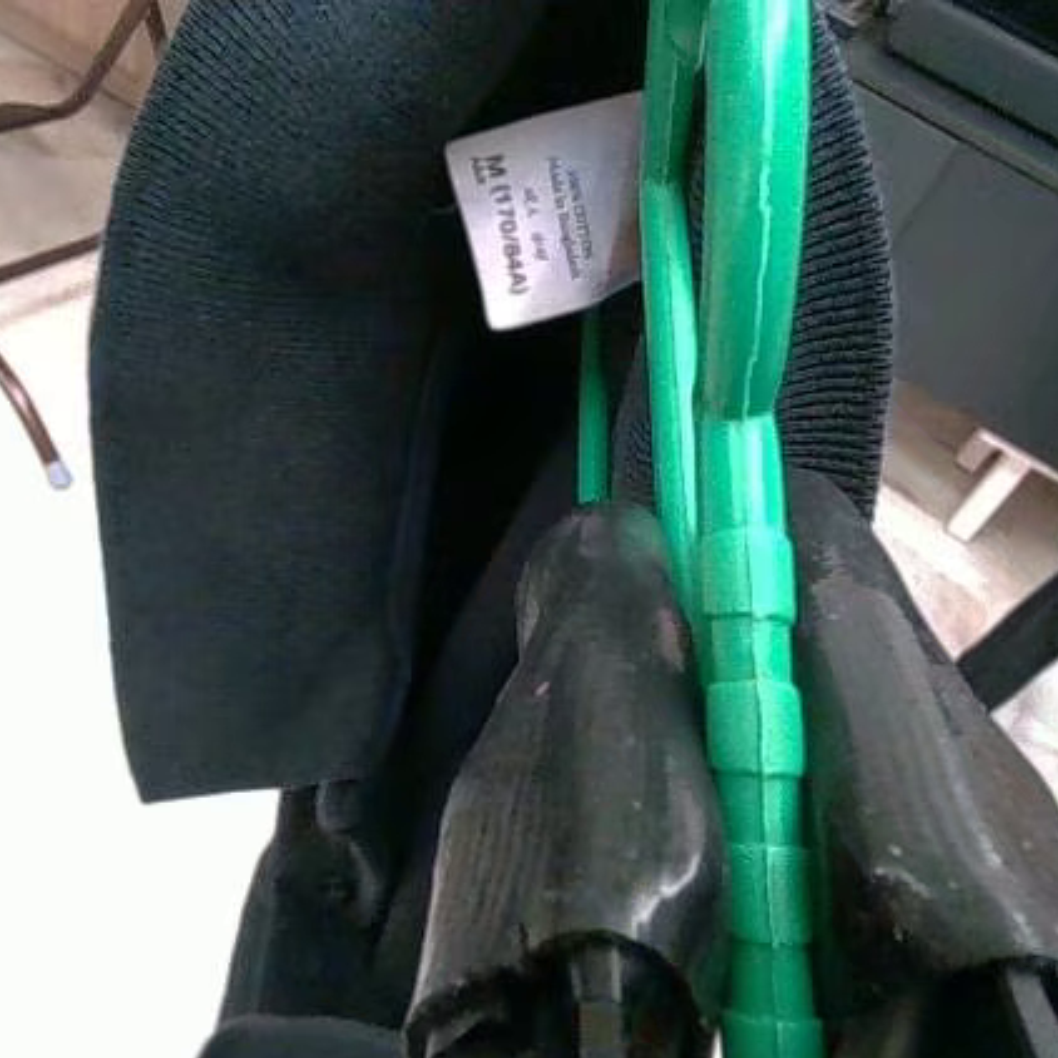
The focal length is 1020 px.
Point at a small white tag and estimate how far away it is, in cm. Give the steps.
Location: (545, 186)
Edge pixels: (540, 115), (589, 305)
Apparent span = √((589 - 540)² + (305 - 115)²) = 196 px
True span ≈ 2.2 cm
Distance = focal length · true span / apparent span = 1020 · 2.2 / 196 = 11.4 cm
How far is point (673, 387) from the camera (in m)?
0.079
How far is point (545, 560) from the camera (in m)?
0.076
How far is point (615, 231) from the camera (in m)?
0.123
